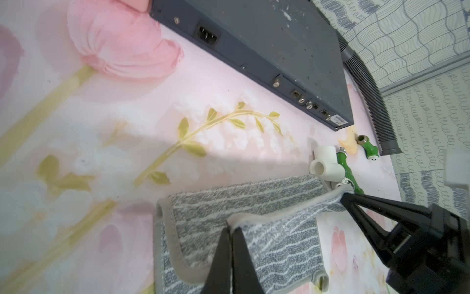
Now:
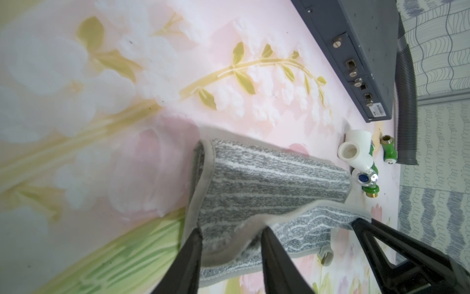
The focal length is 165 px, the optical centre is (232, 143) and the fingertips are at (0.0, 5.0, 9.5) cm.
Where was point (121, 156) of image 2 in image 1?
[85, 258]
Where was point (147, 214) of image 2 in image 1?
out of view
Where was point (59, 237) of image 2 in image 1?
out of view
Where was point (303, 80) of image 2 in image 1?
[254, 123]
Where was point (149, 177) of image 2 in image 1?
[114, 267]
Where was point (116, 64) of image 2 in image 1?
[72, 183]
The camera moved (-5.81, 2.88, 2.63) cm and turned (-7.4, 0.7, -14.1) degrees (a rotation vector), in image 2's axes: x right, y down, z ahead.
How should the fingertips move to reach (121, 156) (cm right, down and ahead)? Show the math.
In image 1: (85, 258)
Lens distortion: small
With the camera's turn undone = (85, 258) rotated by (7.4, -0.7, 14.1) degrees = (71, 194)
Disparity in x = 71 - 121 = -50 px
Pixels from centre = 71 - 232 = -161 px
Depth = (focal length · move right - pixels from centre · move ahead) / disparity = (165 · (-5.81) - (-161) · 2.63) / (-50) = (-958.65 - (-423.43)) / (-50) = -535.22 / (-50) = 10.7 cm
Right of the camera = (x - centre x) · depth / focal length = (121 - 232) · 10.7 / 165 = -7.2 cm
Down from the camera = (y - centre y) · depth / focal length = (156 - 143) · 10.7 / 165 = 0.8 cm
Offset = (right, down, depth) - fingertips = (-7.2, 0.8, 10.7) - (0.0, 5.0, 9.5) = (-7.2, -4.2, 1.2) cm
Would the fingertips close on that exact spot? no
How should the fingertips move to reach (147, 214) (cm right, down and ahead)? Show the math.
In image 1: out of view, so can't triangulate
Depth by eye ≈ 11.6 cm
Right of the camera ≈ -6.0 cm
Down from the camera ≈ 4.7 cm
Offset = (right, down, depth) - fingertips = (-6.0, 4.7, 11.6) - (0.0, 5.0, 9.5) = (-6.0, -0.3, 2.1) cm
Would the fingertips close on that exact spot? no
